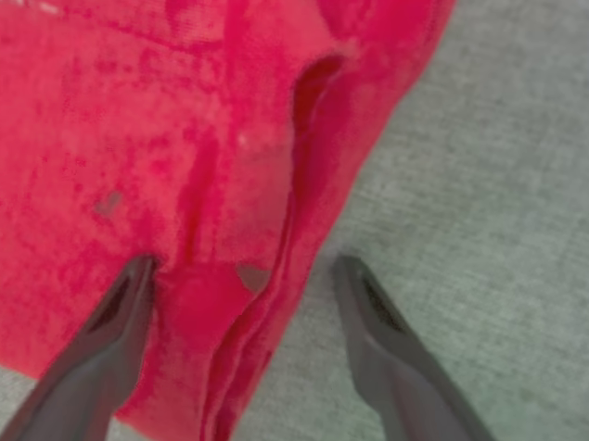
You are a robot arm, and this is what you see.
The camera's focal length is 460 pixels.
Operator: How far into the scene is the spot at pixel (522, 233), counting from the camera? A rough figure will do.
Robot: 0.09 meters.
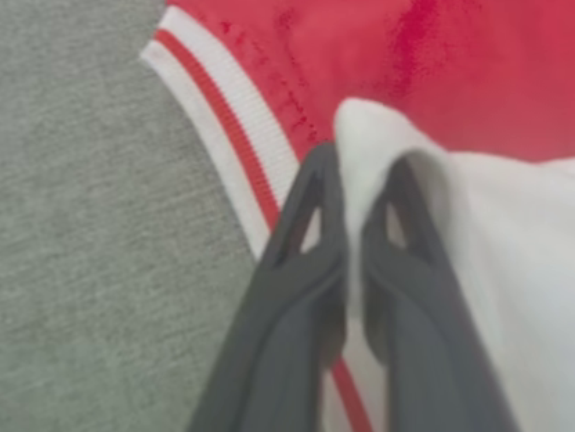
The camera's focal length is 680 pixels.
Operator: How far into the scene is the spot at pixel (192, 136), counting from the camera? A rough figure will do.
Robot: 0.16 meters.
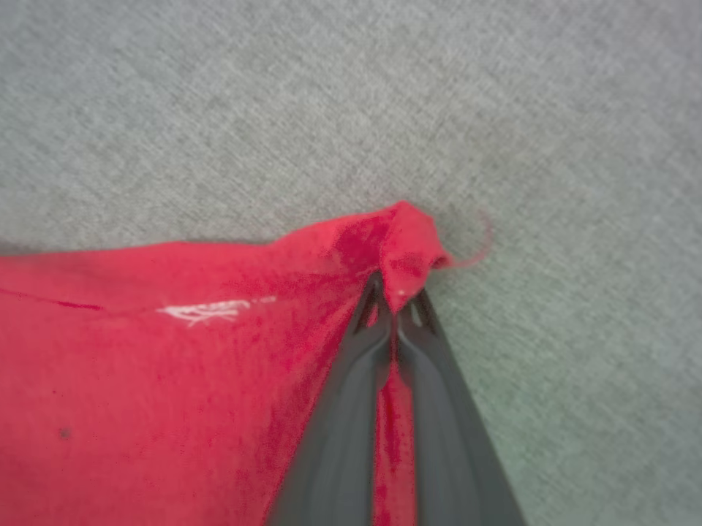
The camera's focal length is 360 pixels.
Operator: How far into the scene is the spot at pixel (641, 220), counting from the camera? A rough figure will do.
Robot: 0.09 meters.
